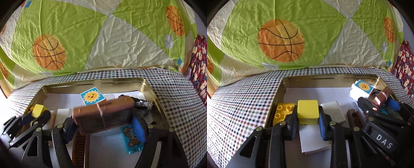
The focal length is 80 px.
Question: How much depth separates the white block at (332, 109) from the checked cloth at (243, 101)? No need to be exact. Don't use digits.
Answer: six centimetres

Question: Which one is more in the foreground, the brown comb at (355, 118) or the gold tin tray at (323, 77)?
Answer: the brown comb

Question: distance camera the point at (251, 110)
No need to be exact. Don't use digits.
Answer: seventeen centimetres

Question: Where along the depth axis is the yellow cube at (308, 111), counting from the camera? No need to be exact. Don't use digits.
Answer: ten centimetres

